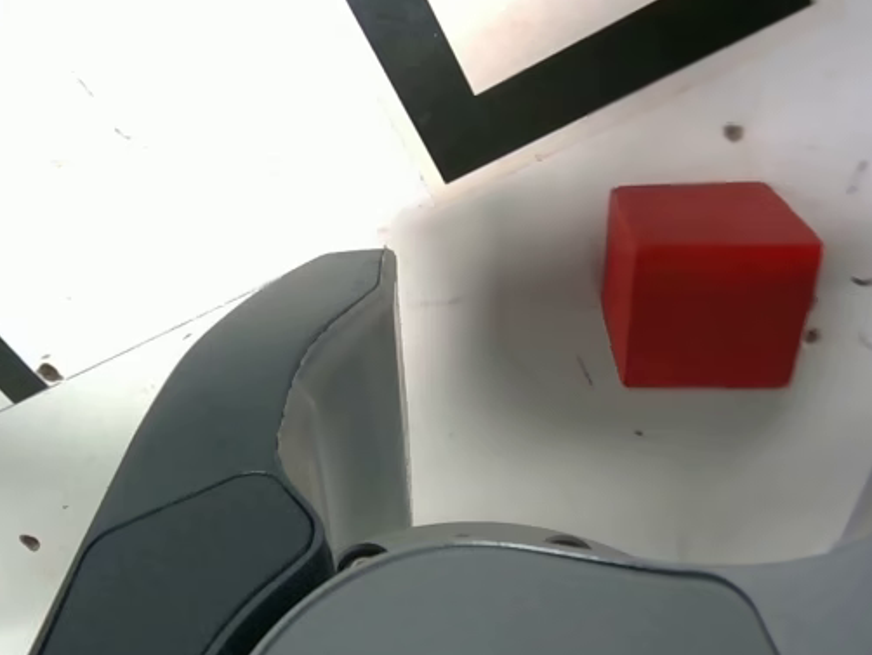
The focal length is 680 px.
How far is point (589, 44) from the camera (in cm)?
16.8
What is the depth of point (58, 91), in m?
0.19
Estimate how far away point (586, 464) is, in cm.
23.7
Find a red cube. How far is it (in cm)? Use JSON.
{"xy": [711, 264], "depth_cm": 15.0}
